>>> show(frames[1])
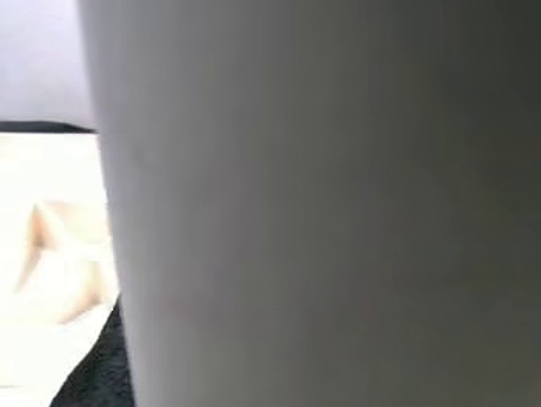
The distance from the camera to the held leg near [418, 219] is 46 mm.
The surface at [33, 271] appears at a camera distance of 403 mm.
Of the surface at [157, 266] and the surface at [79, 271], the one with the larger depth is the surface at [79, 271].
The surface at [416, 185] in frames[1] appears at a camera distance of 45 mm.
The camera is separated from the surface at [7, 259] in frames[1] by 408 mm.
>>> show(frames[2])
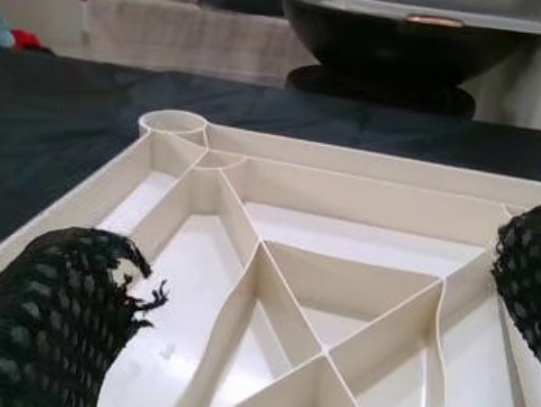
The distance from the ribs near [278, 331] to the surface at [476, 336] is 99 mm.
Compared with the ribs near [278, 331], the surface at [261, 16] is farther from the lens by 871 mm.
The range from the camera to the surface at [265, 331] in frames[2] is 289 mm.
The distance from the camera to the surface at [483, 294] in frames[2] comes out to 337 mm.
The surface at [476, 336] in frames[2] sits 304 mm from the camera.
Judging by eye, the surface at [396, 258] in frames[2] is 383 mm from the camera.
